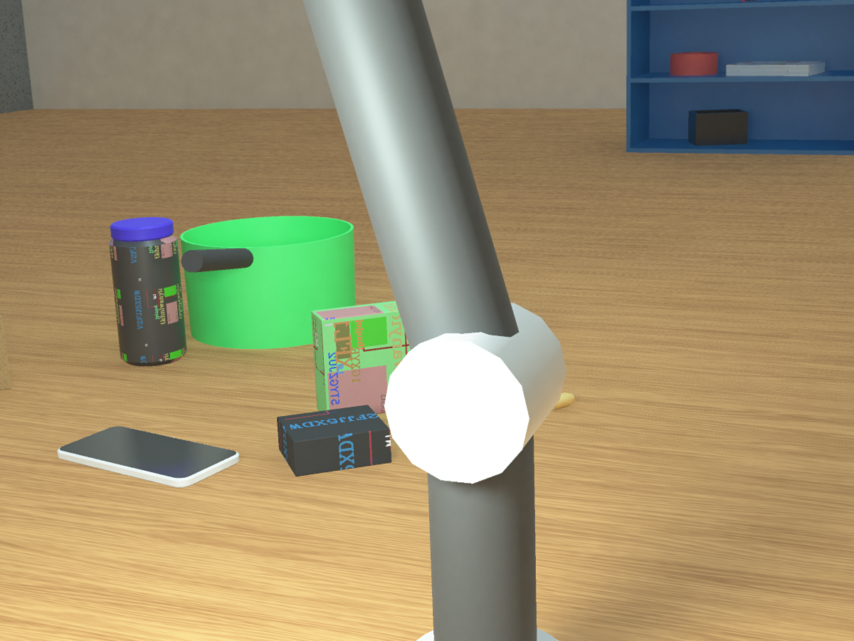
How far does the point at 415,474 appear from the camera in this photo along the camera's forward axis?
3.327ft

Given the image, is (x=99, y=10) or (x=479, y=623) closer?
(x=479, y=623)

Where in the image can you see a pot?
(265, 278)

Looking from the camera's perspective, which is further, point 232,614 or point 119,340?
point 119,340

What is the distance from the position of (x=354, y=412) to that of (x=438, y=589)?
0.449m

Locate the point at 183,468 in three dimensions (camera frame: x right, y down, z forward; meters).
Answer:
(-0.197, 0.120, 1.022)

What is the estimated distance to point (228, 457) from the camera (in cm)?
104.4

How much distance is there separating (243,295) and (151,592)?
0.592 m

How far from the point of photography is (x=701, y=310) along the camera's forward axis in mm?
1492

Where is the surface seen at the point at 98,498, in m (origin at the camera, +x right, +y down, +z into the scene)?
(-0.258, 0.140, 0.988)

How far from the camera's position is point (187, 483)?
1.003m

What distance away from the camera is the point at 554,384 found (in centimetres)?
62.3

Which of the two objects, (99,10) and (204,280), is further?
(99,10)

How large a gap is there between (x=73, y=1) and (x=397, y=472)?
415.0 centimetres

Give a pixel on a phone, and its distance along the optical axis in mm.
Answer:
[149,456], 1054 mm

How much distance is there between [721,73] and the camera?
2.979 metres

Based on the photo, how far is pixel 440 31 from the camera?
4214 millimetres

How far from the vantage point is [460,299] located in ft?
1.937

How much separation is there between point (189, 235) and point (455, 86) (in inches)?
112.85
